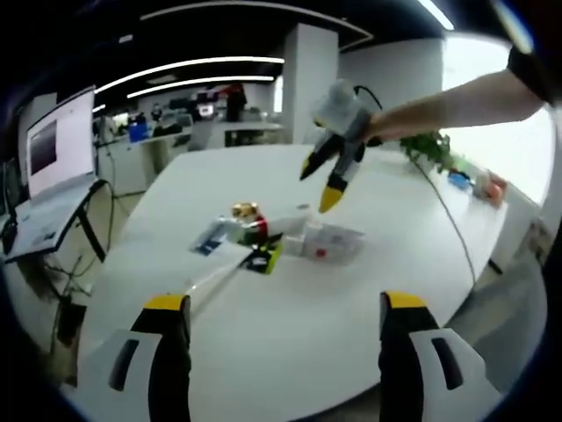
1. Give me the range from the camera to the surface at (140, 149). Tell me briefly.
The depth of the surface at (140, 149) is 1.789 meters.
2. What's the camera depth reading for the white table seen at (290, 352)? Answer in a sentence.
The white table seen at (290, 352) lies at roughly 0.172 meters from the camera.
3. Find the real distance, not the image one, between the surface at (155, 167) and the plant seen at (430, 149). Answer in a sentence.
A string stretched from the surface at (155, 167) to the plant seen at (430, 149) would measure 3.150 meters.
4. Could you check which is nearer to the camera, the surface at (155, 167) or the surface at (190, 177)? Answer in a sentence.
Looking at the surface at (155, 167) and the surface at (190, 177), what sits nearer the lens is the surface at (190, 177).
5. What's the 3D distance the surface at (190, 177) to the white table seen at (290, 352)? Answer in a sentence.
From the surface at (190, 177) to the white table seen at (290, 352) it is 0.656 meters.
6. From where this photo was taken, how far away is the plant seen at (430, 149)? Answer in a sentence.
In camera coordinates, the plant seen at (430, 149) has a depth of 0.727 meters.
